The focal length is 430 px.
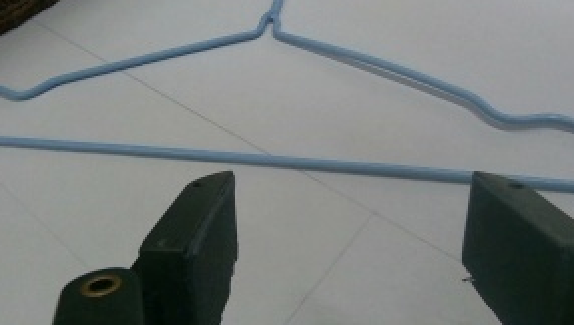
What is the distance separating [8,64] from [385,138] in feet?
0.81

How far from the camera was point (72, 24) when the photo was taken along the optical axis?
1.017ft

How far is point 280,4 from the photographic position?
0.952ft

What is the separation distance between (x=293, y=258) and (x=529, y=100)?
0.14 metres

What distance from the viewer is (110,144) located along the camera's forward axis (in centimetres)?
22.9

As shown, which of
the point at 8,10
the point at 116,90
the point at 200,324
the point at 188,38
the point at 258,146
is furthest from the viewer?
the point at 8,10

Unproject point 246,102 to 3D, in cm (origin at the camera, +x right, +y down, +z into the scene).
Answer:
(-2.2, -3.2, 23.9)

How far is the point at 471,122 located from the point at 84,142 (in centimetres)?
19.7

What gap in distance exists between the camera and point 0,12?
0.31 metres

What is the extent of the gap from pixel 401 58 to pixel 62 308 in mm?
220

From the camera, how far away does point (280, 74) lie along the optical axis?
249 millimetres

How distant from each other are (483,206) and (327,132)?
0.13 metres

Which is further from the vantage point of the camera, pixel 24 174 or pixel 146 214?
pixel 24 174

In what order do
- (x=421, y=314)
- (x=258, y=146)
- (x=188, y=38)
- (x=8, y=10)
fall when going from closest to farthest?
(x=421, y=314), (x=258, y=146), (x=188, y=38), (x=8, y=10)

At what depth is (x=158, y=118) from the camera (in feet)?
0.79

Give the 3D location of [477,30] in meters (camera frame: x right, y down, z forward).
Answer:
(0.112, -0.077, 0.250)

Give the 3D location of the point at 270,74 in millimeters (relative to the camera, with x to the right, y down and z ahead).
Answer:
(-9, -50, 250)

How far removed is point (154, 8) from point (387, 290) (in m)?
0.25

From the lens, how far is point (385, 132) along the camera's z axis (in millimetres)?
212

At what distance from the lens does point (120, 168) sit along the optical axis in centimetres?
22.1

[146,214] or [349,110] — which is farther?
[349,110]

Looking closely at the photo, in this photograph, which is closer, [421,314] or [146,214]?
[421,314]

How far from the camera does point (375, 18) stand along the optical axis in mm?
269
